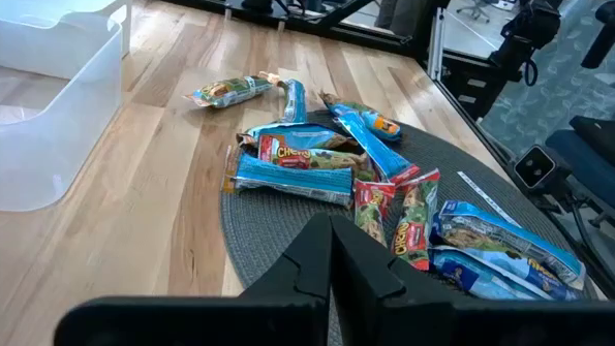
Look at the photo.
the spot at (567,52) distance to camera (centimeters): 205.5
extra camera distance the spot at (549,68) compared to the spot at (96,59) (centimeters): 188.4
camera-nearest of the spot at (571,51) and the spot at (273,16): spot at (273,16)
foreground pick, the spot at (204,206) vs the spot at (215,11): spot at (204,206)
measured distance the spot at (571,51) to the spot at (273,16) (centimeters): 221.0
